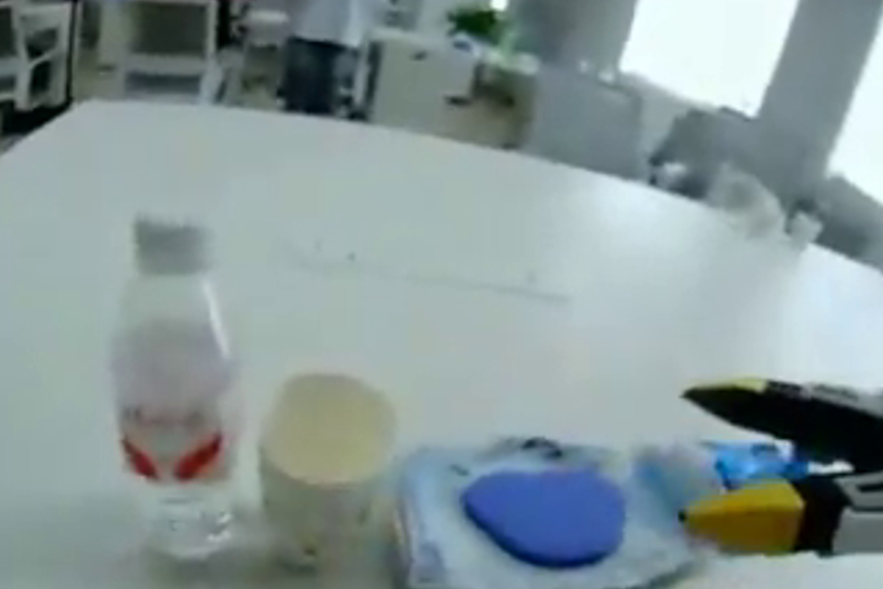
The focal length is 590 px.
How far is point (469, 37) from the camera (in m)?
3.063
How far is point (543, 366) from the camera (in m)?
0.496
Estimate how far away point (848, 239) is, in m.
2.062
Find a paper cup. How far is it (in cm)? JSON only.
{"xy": [328, 432], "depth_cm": 26.6}
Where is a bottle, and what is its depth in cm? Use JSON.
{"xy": [175, 366], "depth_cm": 20.7}
